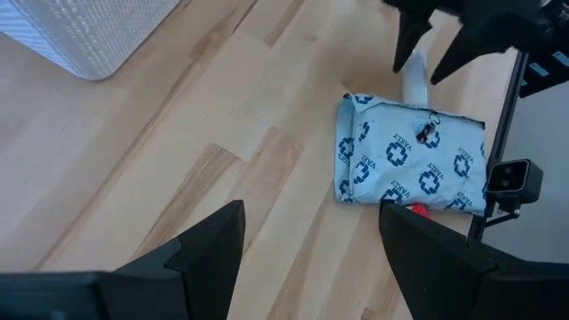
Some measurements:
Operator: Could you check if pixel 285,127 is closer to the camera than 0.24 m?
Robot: nope
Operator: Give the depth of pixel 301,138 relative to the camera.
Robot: about 0.331 m
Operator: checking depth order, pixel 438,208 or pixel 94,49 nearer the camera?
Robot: pixel 94,49
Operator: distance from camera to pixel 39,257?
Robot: about 0.236 m
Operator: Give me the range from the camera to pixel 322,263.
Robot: about 0.310 m
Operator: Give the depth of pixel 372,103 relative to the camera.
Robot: about 0.314 m
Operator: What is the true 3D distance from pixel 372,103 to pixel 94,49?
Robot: about 0.261 m
